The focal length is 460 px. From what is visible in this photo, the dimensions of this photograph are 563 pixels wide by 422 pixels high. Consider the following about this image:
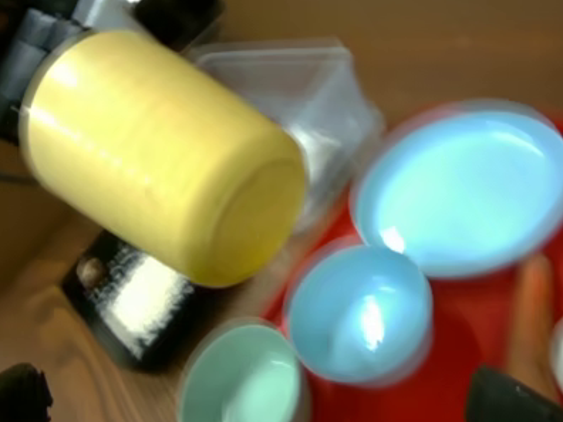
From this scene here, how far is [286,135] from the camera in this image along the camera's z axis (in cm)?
17.1

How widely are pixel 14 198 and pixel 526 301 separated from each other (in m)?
0.78

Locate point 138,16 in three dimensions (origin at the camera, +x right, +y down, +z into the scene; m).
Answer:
(-0.075, -0.101, 0.237)

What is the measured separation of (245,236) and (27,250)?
78.8 centimetres

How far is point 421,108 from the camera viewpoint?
543mm

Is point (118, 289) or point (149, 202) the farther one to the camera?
point (118, 289)

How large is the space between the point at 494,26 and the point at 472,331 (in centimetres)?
37.1

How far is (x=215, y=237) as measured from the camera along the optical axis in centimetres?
16.2

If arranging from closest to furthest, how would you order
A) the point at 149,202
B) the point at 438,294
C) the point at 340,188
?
1. the point at 149,202
2. the point at 438,294
3. the point at 340,188

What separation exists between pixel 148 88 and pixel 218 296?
38.9 cm

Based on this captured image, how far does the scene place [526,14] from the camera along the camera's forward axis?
0.51m

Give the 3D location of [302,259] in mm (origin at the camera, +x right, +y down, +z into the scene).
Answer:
(21, 52, 497)

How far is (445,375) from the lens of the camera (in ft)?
1.14

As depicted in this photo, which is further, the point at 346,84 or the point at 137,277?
the point at 137,277

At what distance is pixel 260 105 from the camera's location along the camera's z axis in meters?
0.73

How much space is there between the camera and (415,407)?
345 millimetres

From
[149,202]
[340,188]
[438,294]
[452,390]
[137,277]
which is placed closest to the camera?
[149,202]

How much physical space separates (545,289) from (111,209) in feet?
1.00

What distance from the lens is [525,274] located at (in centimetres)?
34.8

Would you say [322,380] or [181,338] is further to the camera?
[181,338]

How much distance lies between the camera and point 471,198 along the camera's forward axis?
1.409 ft

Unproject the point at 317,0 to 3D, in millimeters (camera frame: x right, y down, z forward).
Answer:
(53, -314, 696)

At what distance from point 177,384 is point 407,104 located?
0.41 metres
